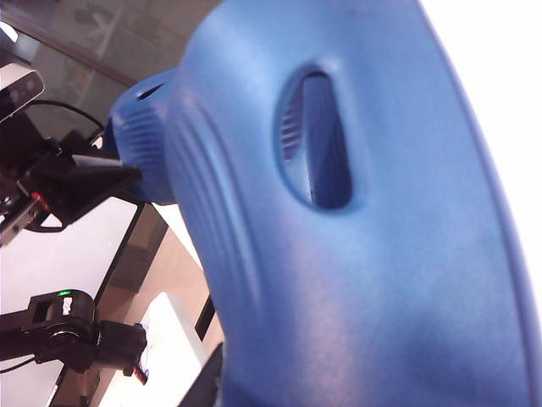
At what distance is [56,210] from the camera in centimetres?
33.7

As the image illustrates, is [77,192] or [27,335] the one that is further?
[27,335]

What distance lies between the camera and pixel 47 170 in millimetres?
326

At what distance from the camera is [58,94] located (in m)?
2.061

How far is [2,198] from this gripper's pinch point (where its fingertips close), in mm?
331

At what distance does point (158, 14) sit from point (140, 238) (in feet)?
4.352

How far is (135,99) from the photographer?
298 millimetres

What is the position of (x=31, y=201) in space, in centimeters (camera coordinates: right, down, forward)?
(-20.6, -0.1, 32.7)

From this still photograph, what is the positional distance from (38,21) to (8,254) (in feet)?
5.063

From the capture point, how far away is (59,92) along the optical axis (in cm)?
206.3

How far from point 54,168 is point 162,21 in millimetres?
2294

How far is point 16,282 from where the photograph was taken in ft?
3.233

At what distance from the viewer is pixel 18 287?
98.8 cm

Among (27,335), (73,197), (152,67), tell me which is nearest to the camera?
(73,197)

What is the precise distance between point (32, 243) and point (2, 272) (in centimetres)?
9.5

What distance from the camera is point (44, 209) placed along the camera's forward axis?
33.6 centimetres

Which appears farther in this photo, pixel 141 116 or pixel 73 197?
pixel 73 197

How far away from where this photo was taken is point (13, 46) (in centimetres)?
190.5

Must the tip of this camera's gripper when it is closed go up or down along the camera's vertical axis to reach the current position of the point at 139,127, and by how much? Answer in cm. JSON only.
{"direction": "up", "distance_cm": 9.3}

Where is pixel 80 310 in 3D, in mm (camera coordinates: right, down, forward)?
(-247, 137, 490)

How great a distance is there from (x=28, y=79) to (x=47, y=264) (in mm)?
847

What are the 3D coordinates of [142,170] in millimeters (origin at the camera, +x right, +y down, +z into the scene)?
(-110, -27, 319)

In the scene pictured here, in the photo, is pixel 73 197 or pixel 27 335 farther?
pixel 27 335

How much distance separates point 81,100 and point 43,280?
142.1 centimetres

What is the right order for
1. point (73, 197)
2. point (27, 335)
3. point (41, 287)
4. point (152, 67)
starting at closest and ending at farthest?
point (73, 197) < point (27, 335) < point (41, 287) < point (152, 67)

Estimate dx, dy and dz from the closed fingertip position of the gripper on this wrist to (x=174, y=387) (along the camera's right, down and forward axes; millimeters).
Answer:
(-105, 173, 343)
